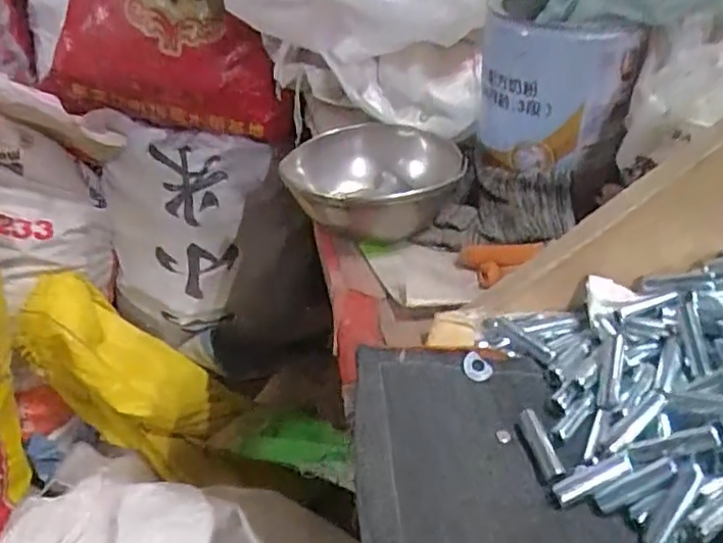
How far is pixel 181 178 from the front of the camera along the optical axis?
34.51 inches

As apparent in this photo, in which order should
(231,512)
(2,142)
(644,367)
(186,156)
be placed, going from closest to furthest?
1. (644,367)
2. (231,512)
3. (2,142)
4. (186,156)

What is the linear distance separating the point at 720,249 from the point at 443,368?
0.218 m

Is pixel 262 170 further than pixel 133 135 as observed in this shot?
Yes

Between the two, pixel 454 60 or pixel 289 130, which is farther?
pixel 289 130

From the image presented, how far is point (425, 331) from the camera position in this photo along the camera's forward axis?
0.456m

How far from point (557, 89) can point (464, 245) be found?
0.490 ft

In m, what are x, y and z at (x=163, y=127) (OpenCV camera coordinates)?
(-0.275, -0.201, 0.887)

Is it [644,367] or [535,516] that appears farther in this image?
[644,367]

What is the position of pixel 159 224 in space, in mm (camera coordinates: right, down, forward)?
(-290, -68, 915)

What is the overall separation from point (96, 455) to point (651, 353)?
785 mm

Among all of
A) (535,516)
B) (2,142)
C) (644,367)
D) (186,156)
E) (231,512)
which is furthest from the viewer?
(186,156)

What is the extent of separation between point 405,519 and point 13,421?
0.634 metres

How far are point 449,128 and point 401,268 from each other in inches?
9.27

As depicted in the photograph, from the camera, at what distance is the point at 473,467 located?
1.147 ft

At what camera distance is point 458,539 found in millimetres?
318

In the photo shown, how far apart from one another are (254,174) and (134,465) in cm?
44.9

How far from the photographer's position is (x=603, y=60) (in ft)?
1.701

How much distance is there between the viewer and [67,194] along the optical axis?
86.0 cm

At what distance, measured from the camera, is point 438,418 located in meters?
0.371

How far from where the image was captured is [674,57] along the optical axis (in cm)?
49.1

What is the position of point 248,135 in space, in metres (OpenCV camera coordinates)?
(-0.158, -0.191, 0.893)

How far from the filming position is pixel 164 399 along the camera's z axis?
906 millimetres
